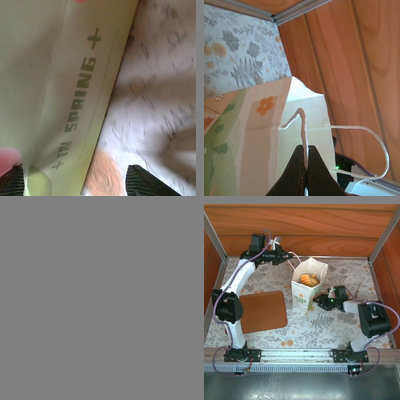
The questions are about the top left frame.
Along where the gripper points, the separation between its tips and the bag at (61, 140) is 2.0 cm.
